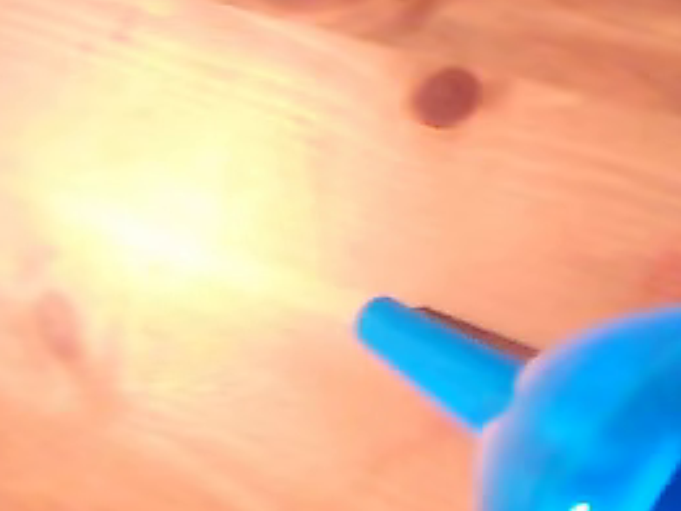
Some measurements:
Q1. distance camera the point at column 356, row 56
A1. 0.240 m

Q2. Could you check if the point at column 507, row 189 is closer to the camera than 0.3 m? (Y/N)
A2. Y

Q3. Depth difference? the point at column 129, row 165 vs. the point at column 653, row 19.
A3. 0.062 m

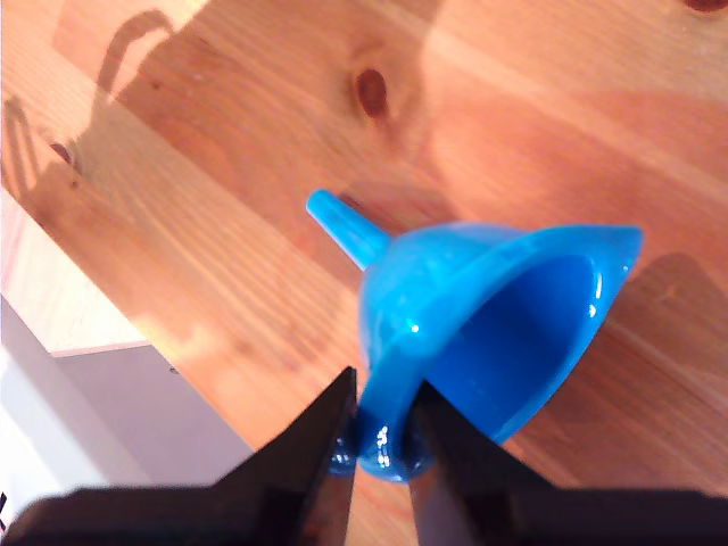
Q4. distance camera the point at column 598, row 354
A4. 0.160 m

Q5. Could you check if the point at column 283, row 31 is closer to the camera than 0.4 m? (Y/N)
A5. Y

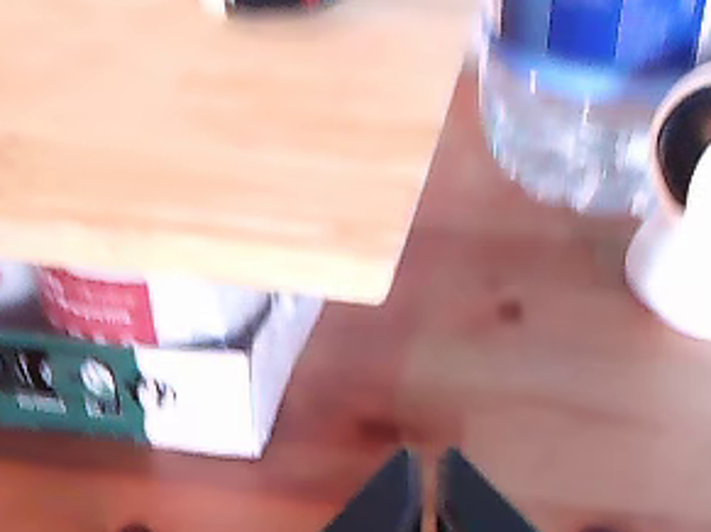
Q6. distance camera the point at column 401, row 306
A6. 0.542 m

Q7. Could you check if the point at column 167, row 377 is closer to the camera than 0.3 m? (Y/N)
A7. N

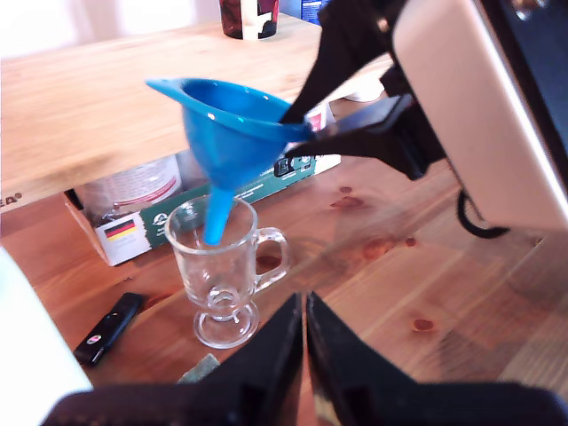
Q8. distance camera the point at column 72, row 164
A8. 0.294 m

Q9. Could you check if the point at column 63, row 205 is closer to the camera than 0.2 m? (Y/N)
A9. N

